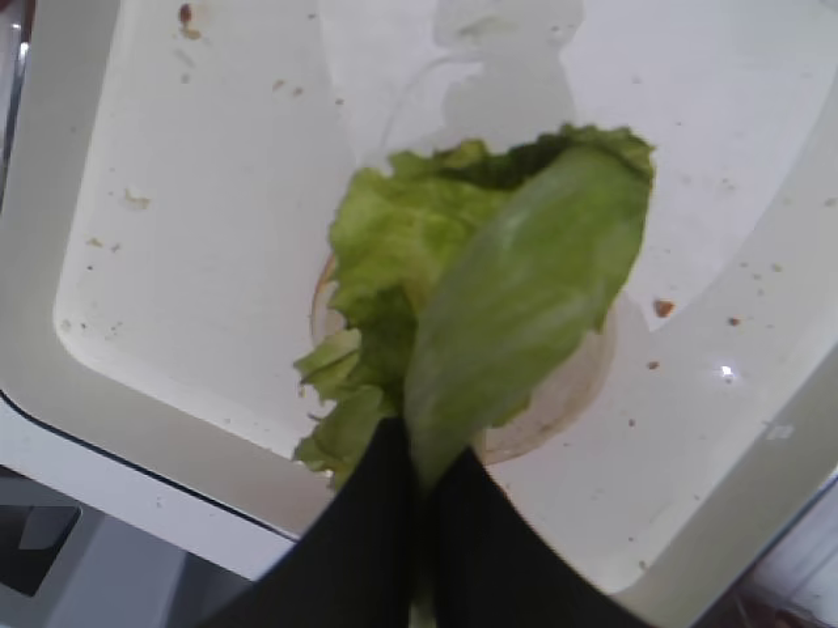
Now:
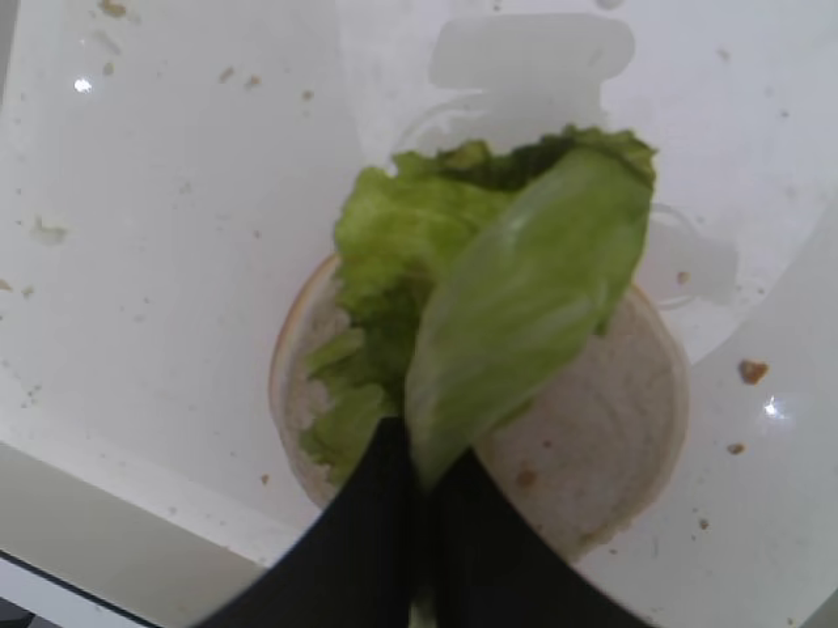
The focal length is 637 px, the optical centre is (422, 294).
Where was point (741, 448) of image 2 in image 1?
[657, 365]
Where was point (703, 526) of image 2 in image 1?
[630, 424]
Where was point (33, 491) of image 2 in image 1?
[116, 405]
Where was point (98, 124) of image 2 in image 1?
[177, 120]
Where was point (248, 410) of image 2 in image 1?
[288, 339]
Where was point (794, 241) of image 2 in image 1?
[690, 211]
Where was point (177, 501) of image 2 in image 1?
[229, 413]
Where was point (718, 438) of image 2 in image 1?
[639, 356]
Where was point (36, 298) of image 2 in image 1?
[122, 253]
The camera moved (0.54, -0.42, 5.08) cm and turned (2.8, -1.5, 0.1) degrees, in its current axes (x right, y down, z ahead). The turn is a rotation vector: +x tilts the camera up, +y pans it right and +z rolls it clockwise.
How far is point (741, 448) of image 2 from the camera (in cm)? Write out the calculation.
In image 1: (657, 365)
Lens distortion: small
Without the rotation = (657, 365) rotated by (-2.8, 1.5, -0.1) degrees = (678, 397)
Disparity in x = 678 - 741 = -63 px
Pixels from centre = 678 - 422 = 256 px
Depth = (focal length * move right - pixels from centre * move ahead) / disparity = (637 * 0.54 - 256 * 5.08) / (-63) = (343.98 - 1300.48) / (-63) = -956.5 / (-63) = 15.2 cm
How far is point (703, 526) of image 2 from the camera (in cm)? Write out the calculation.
In image 1: (630, 424)
Lens distortion: small
Without the rotation = (630, 424) rotated by (-2.8, 1.5, -0.1) degrees = (651, 458)
Disparity in y = 458 - 526 = -68 px
Pixels from centre = 458 - 294 = 164 px
Depth = (focal length * move down - pixels from centre * move ahead) / disparity = (637 * (-0.42) - 164 * 5.08) / (-68) = (-267.54 - 833.12) / (-68) = -1100.66 / (-68) = 16.2 cm
